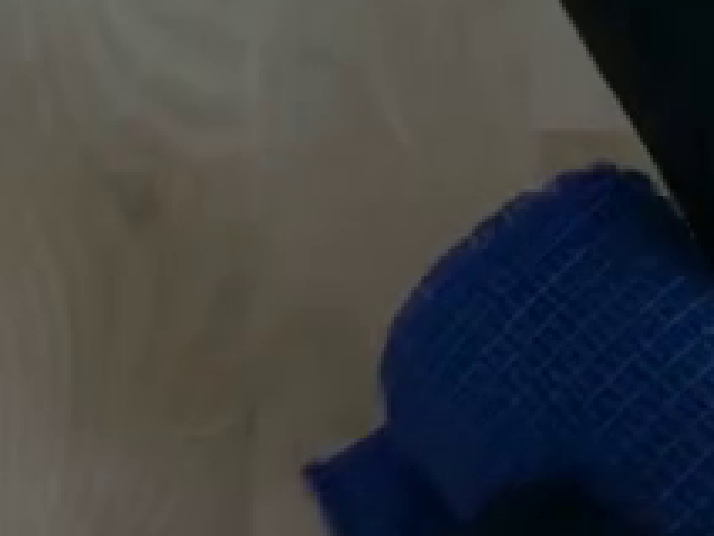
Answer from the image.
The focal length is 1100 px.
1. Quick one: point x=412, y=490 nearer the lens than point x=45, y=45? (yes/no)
Yes.
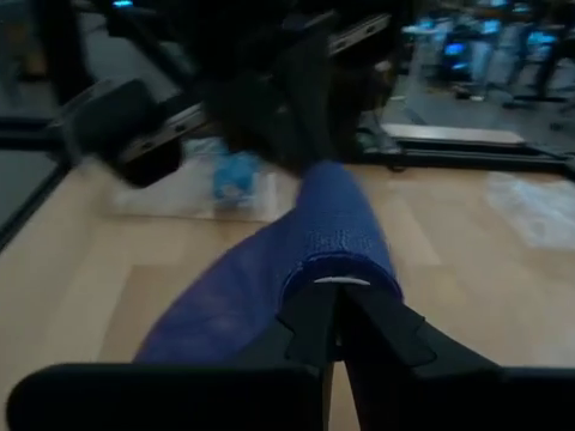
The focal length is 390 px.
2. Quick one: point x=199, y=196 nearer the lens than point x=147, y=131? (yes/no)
No.
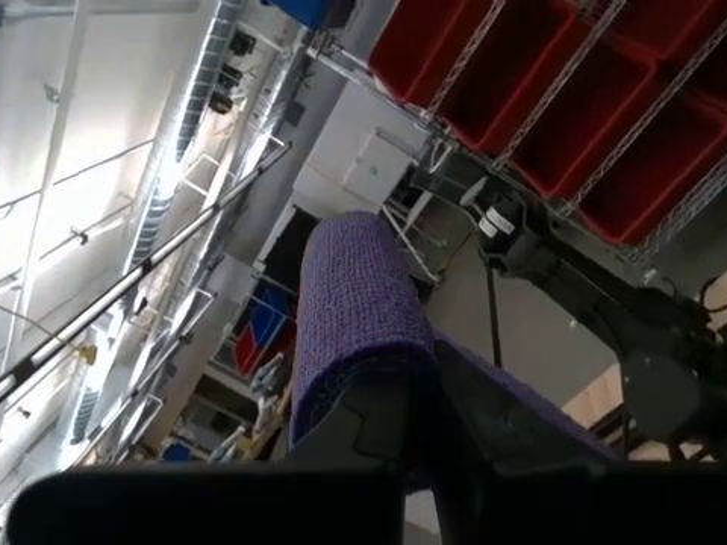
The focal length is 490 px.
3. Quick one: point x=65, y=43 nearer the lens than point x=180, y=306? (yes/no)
Yes.
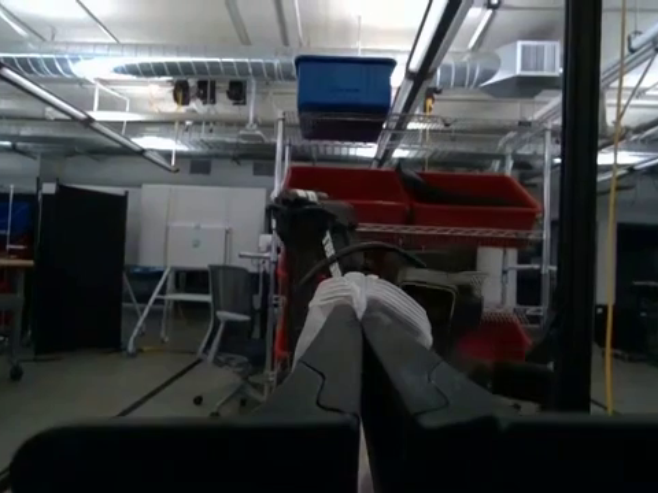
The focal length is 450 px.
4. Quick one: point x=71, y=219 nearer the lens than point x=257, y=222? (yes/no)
Yes.
